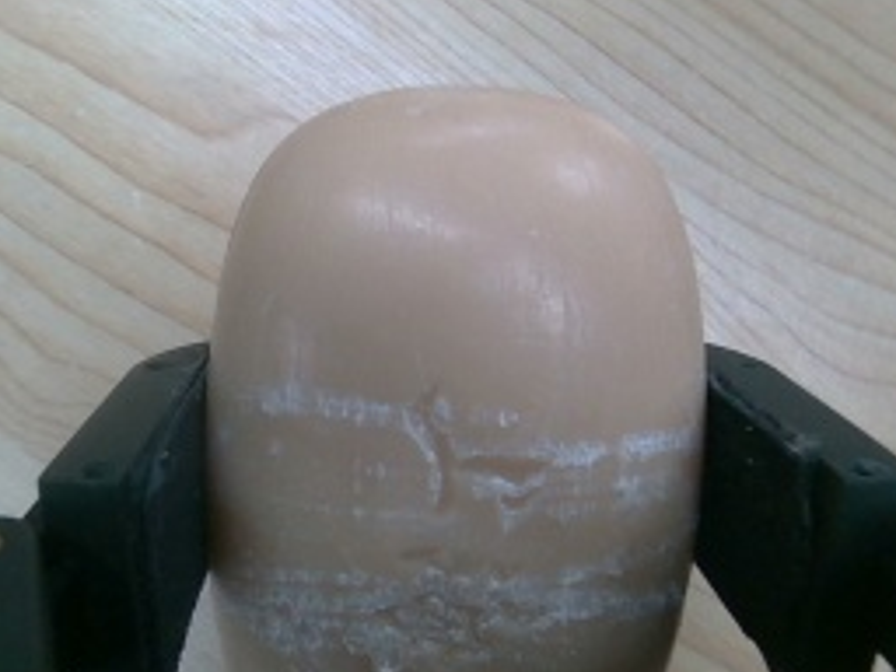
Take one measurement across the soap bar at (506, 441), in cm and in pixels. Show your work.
Physical span ~ 5.0 cm
Opposite edges: (211, 441), (698, 441)
Span in pixels = 698 - 211 = 487 px
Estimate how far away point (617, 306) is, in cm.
7.3
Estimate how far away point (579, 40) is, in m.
0.148
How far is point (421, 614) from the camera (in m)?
0.072
